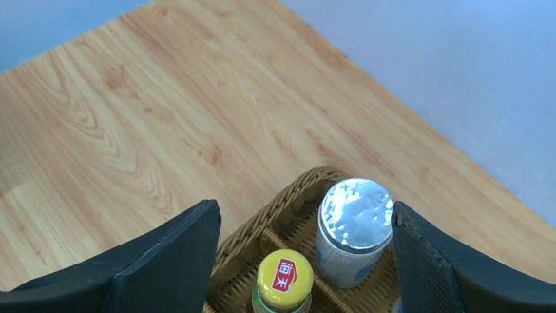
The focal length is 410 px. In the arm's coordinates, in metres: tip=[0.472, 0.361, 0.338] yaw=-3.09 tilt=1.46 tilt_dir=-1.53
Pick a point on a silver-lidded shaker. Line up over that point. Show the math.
Silver-lidded shaker: at (356, 225)
Spot straight below the gripper: (289, 291)
Gap right in the image ≈ 0.048 m
Gap up in the image ≈ 0.059 m
Image right, in the arm's axes = (cos(yaw), sin(yaw)) = (cos(-3.09), sin(-3.09)) = (-0.999, -0.052)
Image up, in the arm's axes = (-sin(yaw), cos(yaw)) = (0.052, -0.999)
Move = gap right × image right + gap up × image up = 0.048 × (-0.999, -0.052) + 0.059 × (0.052, -0.999) = (-0.045, -0.061) m
New position = tip + move = (0.472, 0.361) + (-0.045, -0.061) = (0.427, 0.300) m
Distance to move = √((-0.045)² + (-0.061)²) = 0.076 m
Lined up already (within 0.02 m)? 0.076 ≥ 0.02, so no
